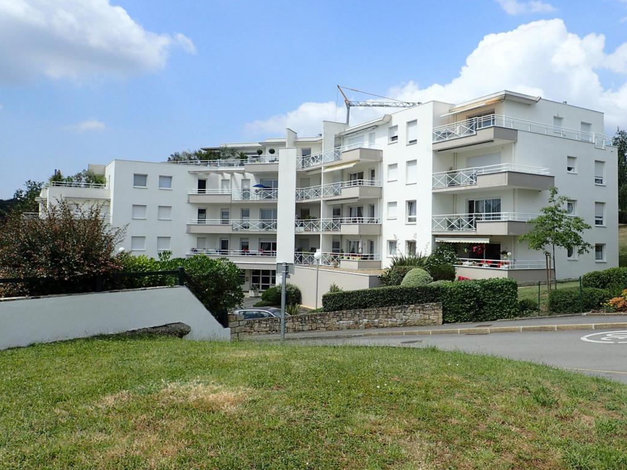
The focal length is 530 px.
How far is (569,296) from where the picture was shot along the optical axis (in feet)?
64.6

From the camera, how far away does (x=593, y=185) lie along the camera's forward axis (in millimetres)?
33432

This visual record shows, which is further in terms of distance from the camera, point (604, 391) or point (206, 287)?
point (206, 287)

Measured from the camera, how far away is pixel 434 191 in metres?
33.7

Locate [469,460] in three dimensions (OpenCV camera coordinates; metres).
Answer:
(1.43, 2.07, 4.90)

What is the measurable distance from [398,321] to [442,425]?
16.3 metres

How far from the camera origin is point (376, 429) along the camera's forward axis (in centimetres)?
538

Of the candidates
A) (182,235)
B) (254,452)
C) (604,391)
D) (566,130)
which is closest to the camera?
(254,452)

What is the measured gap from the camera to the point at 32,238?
11.1m

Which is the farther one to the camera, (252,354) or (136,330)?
(136,330)

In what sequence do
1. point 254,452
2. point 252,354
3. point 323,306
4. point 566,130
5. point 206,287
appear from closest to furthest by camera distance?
1. point 254,452
2. point 252,354
3. point 206,287
4. point 323,306
5. point 566,130

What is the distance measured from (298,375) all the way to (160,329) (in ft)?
20.8

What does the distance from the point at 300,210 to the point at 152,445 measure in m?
44.4

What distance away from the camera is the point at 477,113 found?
3299cm

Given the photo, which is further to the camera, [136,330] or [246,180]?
[246,180]

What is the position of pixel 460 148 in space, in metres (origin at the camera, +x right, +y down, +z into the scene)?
(9.11, -5.35, 32.55)

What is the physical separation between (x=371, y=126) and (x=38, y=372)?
35.2 m

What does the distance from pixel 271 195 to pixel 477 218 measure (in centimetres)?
2186

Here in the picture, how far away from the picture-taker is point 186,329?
43.1ft

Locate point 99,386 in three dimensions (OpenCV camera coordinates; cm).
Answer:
(-261, 185, 666)

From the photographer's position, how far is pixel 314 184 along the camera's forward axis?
157ft

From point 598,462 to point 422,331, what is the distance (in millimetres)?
14591

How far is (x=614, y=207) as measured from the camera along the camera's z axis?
112 ft
